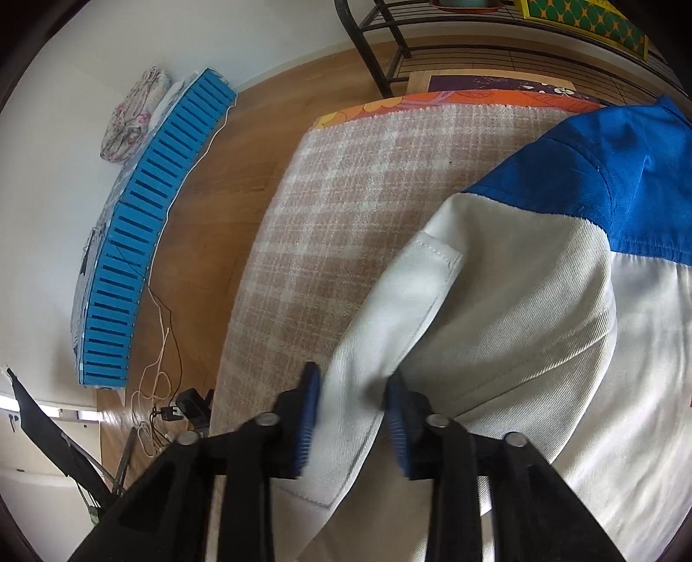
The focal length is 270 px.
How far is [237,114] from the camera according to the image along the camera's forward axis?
1.014 meters

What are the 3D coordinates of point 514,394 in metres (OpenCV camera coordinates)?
(0.066, 0.038, 0.087)

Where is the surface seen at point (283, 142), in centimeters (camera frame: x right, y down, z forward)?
(-21.5, -51.9, 74.6)

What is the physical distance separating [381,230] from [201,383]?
743 mm

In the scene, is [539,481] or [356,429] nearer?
[539,481]

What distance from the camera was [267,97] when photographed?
3.019ft

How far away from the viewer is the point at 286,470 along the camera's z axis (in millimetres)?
62

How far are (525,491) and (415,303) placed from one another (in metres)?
0.088

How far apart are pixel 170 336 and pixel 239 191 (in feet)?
1.878

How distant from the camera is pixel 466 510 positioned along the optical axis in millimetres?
41

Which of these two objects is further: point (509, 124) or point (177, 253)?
point (177, 253)

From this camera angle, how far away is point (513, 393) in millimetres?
87

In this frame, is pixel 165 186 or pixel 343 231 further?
pixel 165 186

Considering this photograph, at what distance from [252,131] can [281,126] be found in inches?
7.42

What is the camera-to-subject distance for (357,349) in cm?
11.0

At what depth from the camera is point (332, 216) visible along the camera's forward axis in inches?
7.59

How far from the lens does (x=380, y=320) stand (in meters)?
0.113

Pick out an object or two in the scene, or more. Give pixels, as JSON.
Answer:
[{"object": "blue panel", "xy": [606, 172]}]
